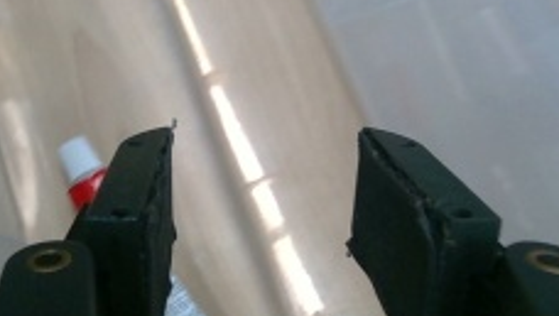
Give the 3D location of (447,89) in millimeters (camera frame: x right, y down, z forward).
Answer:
(83, -35, 276)

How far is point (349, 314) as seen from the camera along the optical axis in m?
0.239

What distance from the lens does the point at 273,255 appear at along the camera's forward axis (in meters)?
0.240

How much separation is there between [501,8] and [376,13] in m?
0.068

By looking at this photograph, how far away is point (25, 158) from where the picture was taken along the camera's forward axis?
234mm

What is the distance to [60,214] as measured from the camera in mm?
230

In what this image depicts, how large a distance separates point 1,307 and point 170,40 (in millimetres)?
216

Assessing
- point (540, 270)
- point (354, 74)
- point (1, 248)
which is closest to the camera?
point (540, 270)

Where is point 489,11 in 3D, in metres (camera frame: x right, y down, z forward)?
(0.110, -0.078, 0.292)

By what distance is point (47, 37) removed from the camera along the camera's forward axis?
9.80 inches

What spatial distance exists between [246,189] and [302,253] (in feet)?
0.125

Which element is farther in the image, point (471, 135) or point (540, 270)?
point (471, 135)

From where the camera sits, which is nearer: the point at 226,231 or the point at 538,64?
the point at 226,231

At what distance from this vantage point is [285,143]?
10.05 inches

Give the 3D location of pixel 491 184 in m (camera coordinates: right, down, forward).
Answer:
(0.099, 0.012, 0.265)

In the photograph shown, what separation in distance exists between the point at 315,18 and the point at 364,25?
26mm

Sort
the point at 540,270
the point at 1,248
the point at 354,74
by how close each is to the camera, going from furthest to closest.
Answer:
the point at 354,74 > the point at 1,248 > the point at 540,270

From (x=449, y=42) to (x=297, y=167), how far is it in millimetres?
106

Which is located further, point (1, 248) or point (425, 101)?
point (425, 101)

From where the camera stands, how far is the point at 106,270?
73 millimetres

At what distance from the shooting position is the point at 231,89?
0.258 metres

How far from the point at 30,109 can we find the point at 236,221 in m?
0.110

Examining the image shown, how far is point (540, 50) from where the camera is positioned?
29.0 centimetres
